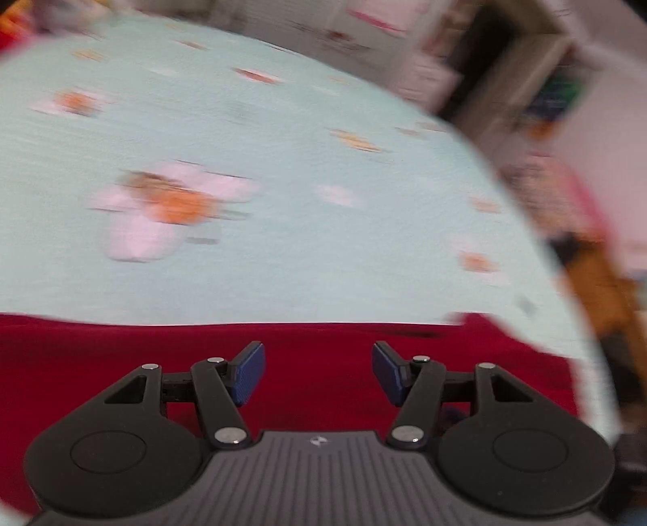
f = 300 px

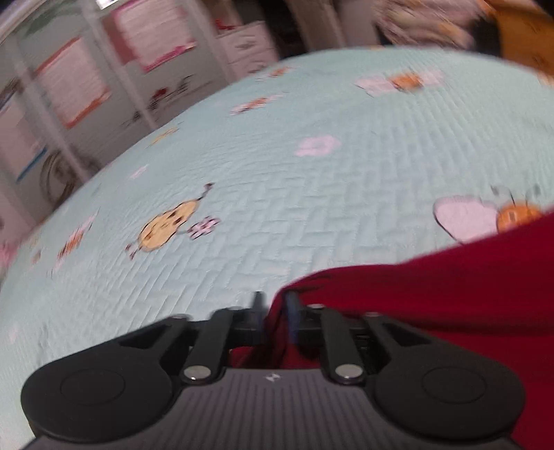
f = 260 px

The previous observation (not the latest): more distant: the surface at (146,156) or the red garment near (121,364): The surface at (146,156).
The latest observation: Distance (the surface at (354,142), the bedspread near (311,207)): 120 mm.
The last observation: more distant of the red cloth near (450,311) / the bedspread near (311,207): The bedspread.
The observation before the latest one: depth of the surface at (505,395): 76 mm.
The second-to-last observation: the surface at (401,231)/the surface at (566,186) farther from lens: The surface at (566,186).
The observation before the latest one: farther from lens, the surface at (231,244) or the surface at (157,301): The surface at (231,244).
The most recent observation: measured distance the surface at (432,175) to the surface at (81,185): 2254 mm.
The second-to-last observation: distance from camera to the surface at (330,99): 779 mm.
